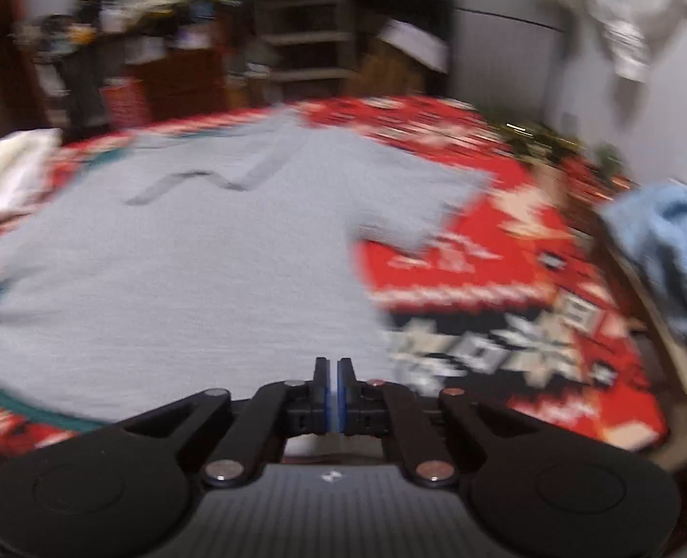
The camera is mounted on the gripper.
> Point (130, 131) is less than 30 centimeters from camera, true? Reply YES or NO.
NO
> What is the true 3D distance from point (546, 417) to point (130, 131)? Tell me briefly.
Taking depth into account, point (546, 417) and point (130, 131) are 714 millimeters apart.
